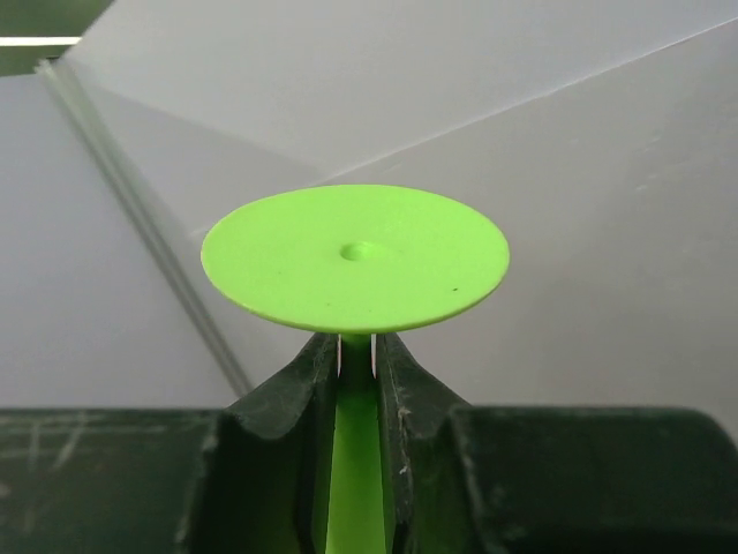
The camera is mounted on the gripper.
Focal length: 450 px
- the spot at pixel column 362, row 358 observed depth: 12 cm
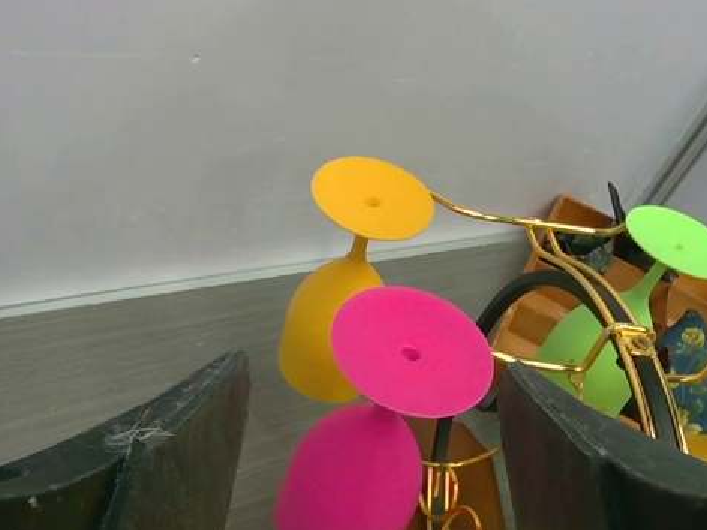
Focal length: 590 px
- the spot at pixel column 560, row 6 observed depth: 59 cm
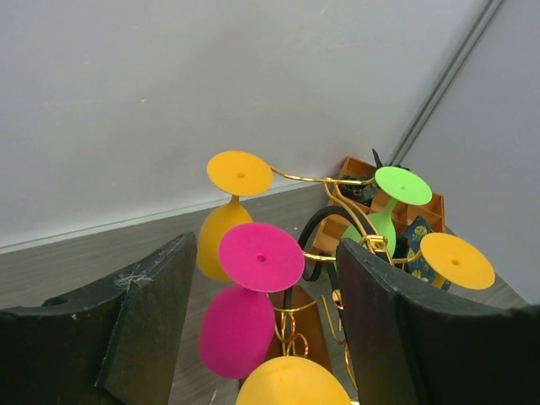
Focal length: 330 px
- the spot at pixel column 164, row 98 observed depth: 50 cm
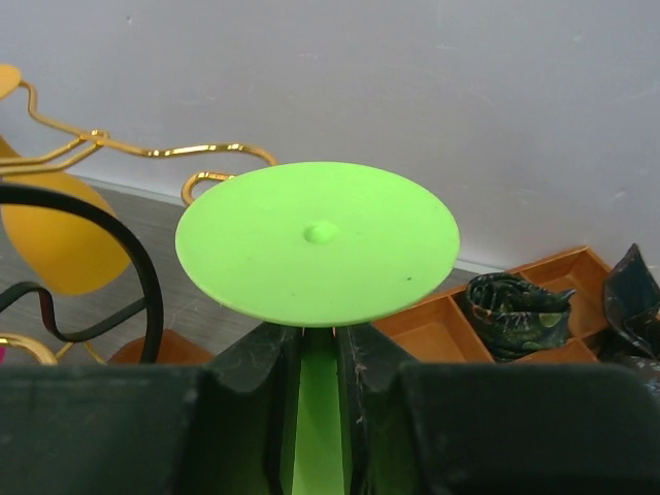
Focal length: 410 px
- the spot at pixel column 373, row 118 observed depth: 41 cm
